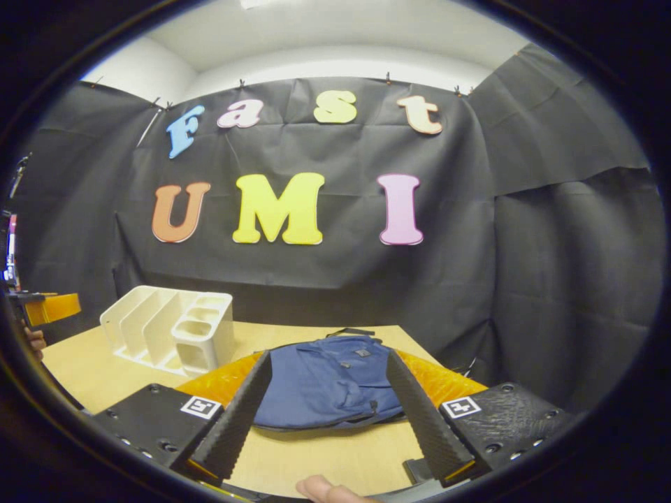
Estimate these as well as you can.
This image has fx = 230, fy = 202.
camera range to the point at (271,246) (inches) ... 32
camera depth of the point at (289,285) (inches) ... 32
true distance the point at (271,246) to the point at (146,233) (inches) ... 26
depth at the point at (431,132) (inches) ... 32
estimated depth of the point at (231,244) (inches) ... 32
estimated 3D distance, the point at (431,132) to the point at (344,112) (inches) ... 16
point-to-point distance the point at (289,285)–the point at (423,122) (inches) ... 38
